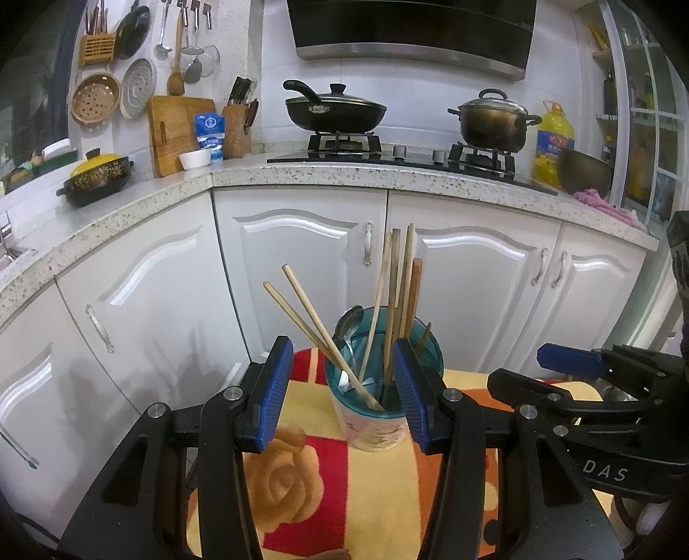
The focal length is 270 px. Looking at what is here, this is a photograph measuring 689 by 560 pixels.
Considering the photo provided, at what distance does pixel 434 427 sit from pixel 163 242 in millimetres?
590

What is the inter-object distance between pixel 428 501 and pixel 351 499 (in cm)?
8.8

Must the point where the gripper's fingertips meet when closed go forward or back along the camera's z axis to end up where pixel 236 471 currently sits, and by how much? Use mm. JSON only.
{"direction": "back", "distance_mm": 79}

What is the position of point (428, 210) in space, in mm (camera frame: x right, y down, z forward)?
(189, -154, 534)

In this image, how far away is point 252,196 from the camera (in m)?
0.597

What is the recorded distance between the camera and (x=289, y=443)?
0.933ft

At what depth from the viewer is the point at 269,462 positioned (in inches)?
10.17

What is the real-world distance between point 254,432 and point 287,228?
1.955ft

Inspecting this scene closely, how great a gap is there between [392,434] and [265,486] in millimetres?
162

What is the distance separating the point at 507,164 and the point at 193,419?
94.8 centimetres

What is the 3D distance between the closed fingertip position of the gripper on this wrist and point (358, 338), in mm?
167

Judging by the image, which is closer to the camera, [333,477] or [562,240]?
[333,477]

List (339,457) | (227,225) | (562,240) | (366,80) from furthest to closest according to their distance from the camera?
(366,80) > (227,225) > (562,240) > (339,457)

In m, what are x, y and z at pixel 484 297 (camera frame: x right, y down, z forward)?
(0.369, 0.041, 0.612)

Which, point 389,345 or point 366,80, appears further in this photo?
point 366,80

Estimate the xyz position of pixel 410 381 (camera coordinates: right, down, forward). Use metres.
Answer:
(0.025, 0.036, 0.089)

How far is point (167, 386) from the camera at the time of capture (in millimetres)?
502

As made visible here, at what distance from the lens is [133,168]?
0.650m

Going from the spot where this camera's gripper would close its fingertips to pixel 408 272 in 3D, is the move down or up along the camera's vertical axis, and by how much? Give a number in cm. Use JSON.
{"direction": "up", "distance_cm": 4.4}

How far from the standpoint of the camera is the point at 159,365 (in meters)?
0.478

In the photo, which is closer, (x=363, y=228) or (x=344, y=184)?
(x=344, y=184)

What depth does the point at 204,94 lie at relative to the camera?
2.540 ft

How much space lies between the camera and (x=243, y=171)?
54.5 cm

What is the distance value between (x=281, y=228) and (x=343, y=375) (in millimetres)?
481

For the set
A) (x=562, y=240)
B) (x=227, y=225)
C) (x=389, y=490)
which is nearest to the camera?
(x=389, y=490)

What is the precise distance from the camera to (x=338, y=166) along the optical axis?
1.660 feet

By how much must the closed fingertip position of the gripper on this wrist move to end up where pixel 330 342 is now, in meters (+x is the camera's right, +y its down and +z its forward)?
(-0.008, 0.015, 0.084)
